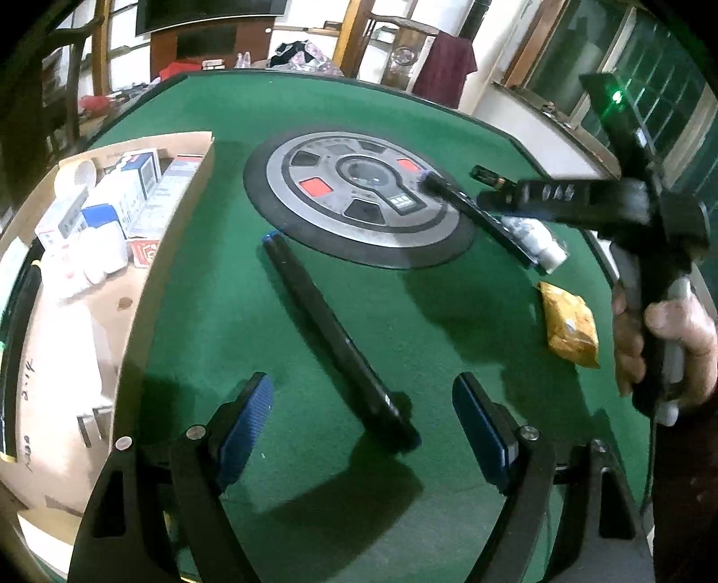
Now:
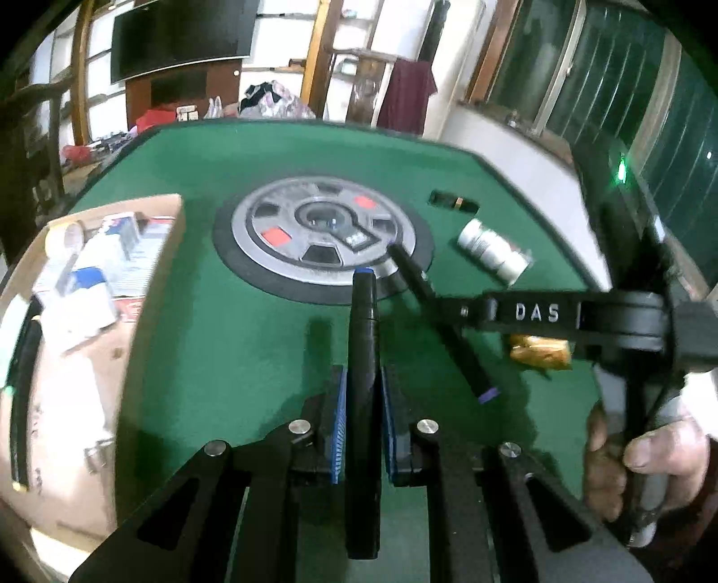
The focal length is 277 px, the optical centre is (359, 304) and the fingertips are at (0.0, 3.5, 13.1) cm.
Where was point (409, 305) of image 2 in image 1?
[455, 278]
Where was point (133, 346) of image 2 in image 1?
[143, 295]
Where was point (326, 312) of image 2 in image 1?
[369, 273]
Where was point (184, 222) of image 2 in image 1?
[213, 164]
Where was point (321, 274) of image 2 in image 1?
[364, 232]
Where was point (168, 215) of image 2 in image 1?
[196, 153]
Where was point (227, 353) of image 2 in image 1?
[256, 305]
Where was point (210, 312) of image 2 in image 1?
[237, 260]
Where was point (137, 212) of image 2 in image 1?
[161, 149]
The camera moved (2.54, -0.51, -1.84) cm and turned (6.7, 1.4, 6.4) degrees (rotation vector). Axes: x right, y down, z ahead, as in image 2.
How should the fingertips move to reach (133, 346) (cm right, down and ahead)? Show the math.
In image 1: (143, 295)
Lens distortion: too large to triangulate
Depth: about 11.7 cm
Right of the camera: about -12.9 cm
Down from the camera: about 2.4 cm
From the fingertips = (right, down, depth) - fingertips = (-12.9, 2.4, 11.7) - (0.0, 3.5, 13.1) = (-12.9, -1.1, -1.4) cm
Between the fingers? no
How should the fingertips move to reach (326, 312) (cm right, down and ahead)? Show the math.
In image 1: (369, 273)
Lens distortion: small
Corrected for the turn = (369, 273) rotated by (-6.7, -1.4, -6.4) degrees = (360, 305)
Disparity in x = 360 - 326 = 34 px
Pixels from centre = 360 - 359 = 1 px
Depth = (focal length * move right - pixels from centre * move ahead) / disparity = (277 * 2.54 - 1 * (-1.84)) / 34 = (703.58 - (-1.84)) / 34 = 705.42 / 34 = 20.7 cm
Right of the camera = (x - centre x) * depth / focal length = (326 - 359) * 20.7 / 277 = -2.5 cm
Down from the camera = (y - centre y) * depth / focal length = (312 - 304) * 20.7 / 277 = 0.6 cm
From the fingertips = (right, down, depth) - fingertips = (-2.5, 0.6, 20.7) - (0.0, 3.5, 13.1) = (-2.5, -2.9, 7.6) cm
Between the fingers? no
